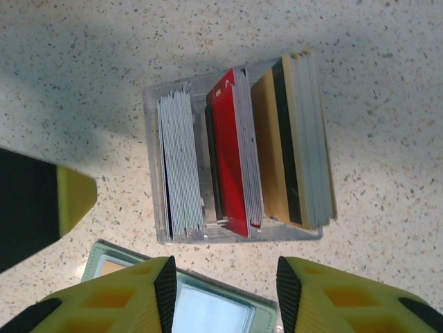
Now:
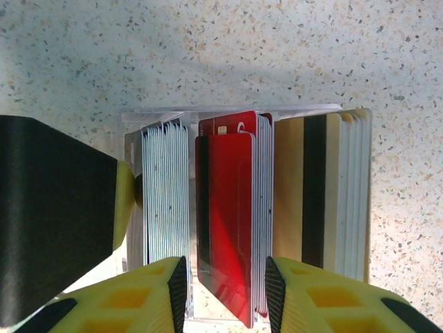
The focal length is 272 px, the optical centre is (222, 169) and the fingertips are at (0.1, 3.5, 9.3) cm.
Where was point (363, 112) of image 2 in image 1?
[308, 49]
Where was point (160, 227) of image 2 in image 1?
[176, 165]
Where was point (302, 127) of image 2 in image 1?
[272, 78]
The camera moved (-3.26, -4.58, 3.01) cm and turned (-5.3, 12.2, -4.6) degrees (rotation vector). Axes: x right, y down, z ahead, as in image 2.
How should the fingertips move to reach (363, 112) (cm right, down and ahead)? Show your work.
In image 1: (308, 49)
Lens distortion: small
With the camera's turn undone = (308, 49) rotated by (5.3, -12.2, 4.6) degrees = (260, 29)
Shift in x = 260 - 363 = -103 px
Pixels from centre = 260 - 222 = 38 px
Depth = (focal length * move right - pixels from centre * move ahead) / shift = (272 * (-3.26) - 38 * 3.01) / (-103) = (-886.72 - 114.38) / (-103) = -1001.1 / (-103) = 9.7 cm
Right of the camera = (x - centre x) * depth / focal length = (363 - 222) * 9.7 / 272 = 5.0 cm
Down from the camera = (y - centre y) * depth / focal length = (112 - 169) * 9.7 / 272 = -2.0 cm
From the fingertips = (right, down, depth) - fingertips = (5.0, -2.0, 9.7) - (0.1, 3.5, 9.3) = (4.9, -5.5, 0.4) cm
Between the fingers? no
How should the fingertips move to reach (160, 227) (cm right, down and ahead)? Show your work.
In image 1: (176, 165)
Lens distortion: small
With the camera's turn undone = (176, 165) rotated by (5.3, -12.2, 4.6) degrees = (114, 132)
Shift in y = 132 - 227 = -95 px
Pixels from centre = 132 - 169 = -37 px
Depth = (focal length * move down - pixels from centre * move ahead) / shift = (272 * (-4.58) - (-37) * 3.01) / (-95) = (-1245.76 - (-111.37)) / (-95) = -1134.39 / (-95) = 11.9 cm
Right of the camera = (x - centre x) * depth / focal length = (160 - 222) * 11.9 / 272 = -2.7 cm
Down from the camera = (y - centre y) * depth / focal length = (227 - 169) * 11.9 / 272 = 2.5 cm
From the fingertips = (right, down, depth) - fingertips = (-2.7, 2.5, 11.9) - (0.1, 3.5, 9.3) = (-2.8, -1.0, 2.6) cm
Between the fingers? no
